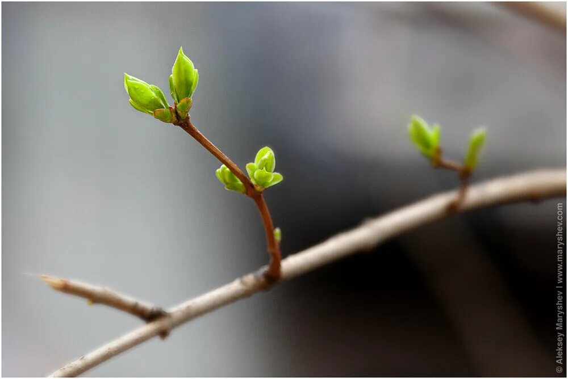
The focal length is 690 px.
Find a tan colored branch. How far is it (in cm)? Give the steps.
Position in the image: (105, 298)
Endpoints: (41, 277), (164, 315)
Apparent size = √((164 − 41)² + (315 − 277)²) = 129 px
Physical size ≈ 2.5 cm
Distance = focal length × physical size / apparent size = 690 × 2.5 / 129 = 13.4 cm
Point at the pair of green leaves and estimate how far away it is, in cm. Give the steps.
Position in the image: (433, 138)
Endpoints: (408, 131), (480, 151)
Apparent size = √((480 − 408)² + (151 − 131)²) = 75 px
Physical size ≈ 1.9 cm
Distance = focal length × physical size / apparent size = 690 × 1.9 / 75 = 17.5 cm
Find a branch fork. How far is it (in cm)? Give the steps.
Position in the image: (248, 192)
Endpoints: (188, 114), (279, 278)
Apparent size = √((279 − 188)² + (278 − 114)²) = 188 px
Physical size ≈ 3.6 cm
Distance = focal length × physical size / apparent size = 690 × 3.6 / 188 = 13.2 cm
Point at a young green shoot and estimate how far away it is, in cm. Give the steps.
Position in the image: (228, 168)
Endpoints: (128, 74), (279, 277)
Apparent size = √((279 − 128)² + (277 − 74)²) = 253 px
Physical size ≈ 4.6 cm
Distance = focal length × physical size / apparent size = 690 × 4.6 / 253 = 12.5 cm
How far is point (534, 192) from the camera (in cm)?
19.6
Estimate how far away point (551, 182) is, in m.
0.195
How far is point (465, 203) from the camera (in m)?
0.190
